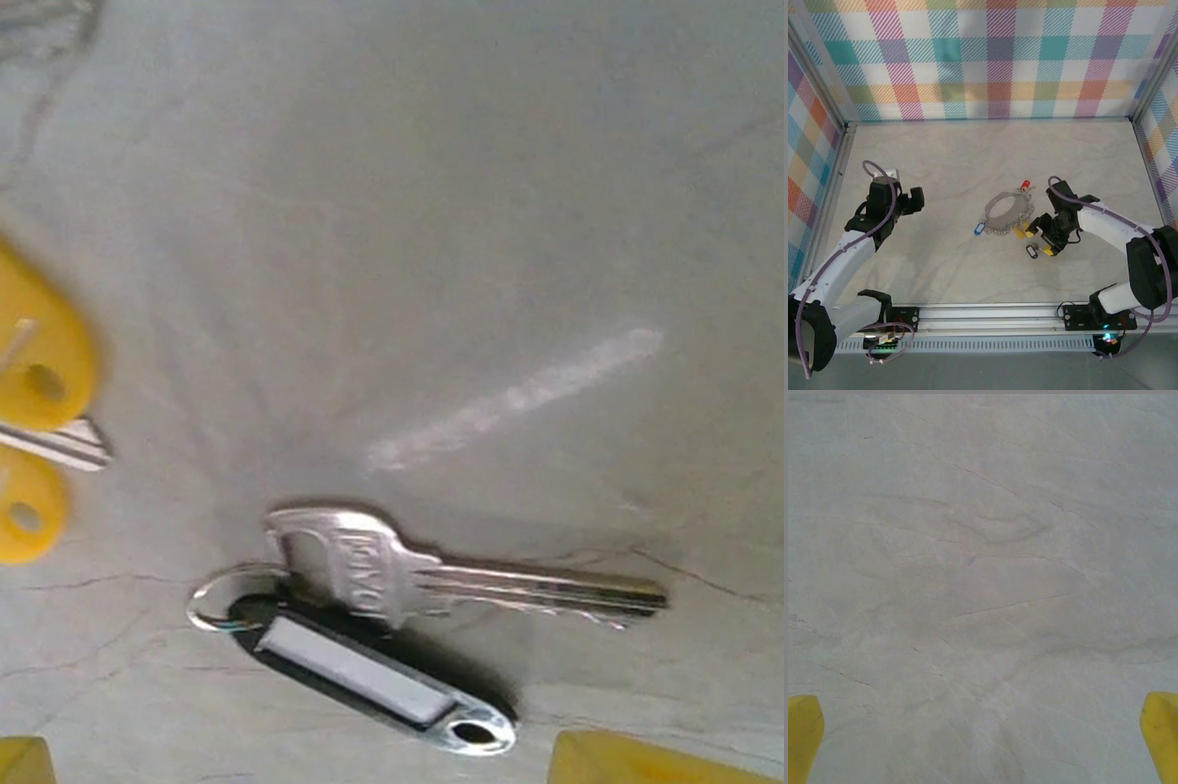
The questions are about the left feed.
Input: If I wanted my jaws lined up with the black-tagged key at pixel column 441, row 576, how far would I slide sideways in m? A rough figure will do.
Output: right by 0.02 m
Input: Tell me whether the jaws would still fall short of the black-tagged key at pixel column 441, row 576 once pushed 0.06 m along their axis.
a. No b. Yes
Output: a. No
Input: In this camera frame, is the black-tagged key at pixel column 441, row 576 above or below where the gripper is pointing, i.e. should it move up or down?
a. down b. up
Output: b. up
